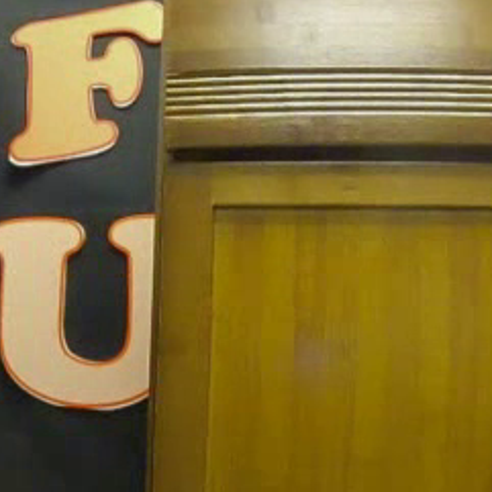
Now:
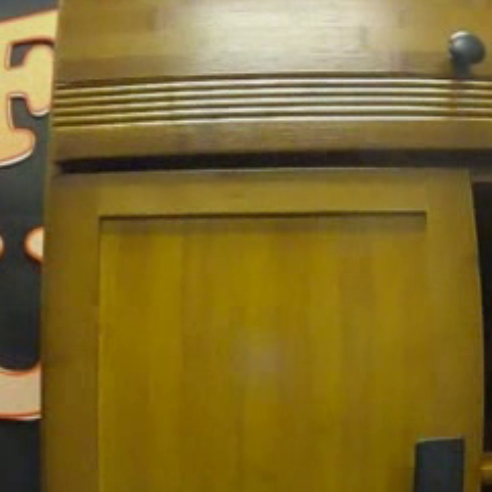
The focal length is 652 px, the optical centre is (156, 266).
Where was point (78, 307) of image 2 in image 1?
[191, 294]
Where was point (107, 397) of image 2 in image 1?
[217, 385]
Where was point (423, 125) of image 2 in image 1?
out of view
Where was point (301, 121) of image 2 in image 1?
[411, 115]
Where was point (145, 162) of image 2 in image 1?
[256, 152]
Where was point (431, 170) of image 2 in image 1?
out of view
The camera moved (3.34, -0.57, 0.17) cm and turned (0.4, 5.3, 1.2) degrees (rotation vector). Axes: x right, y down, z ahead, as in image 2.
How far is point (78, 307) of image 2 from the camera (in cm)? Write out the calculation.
Same point in image 1: (191, 294)
Lens distortion: too large to triangulate
Estimated depth ≈ 41.1 cm
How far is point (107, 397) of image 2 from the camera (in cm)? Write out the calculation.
Same point in image 1: (217, 385)
Lens distortion: too large to triangulate
Estimated depth ≈ 40.1 cm
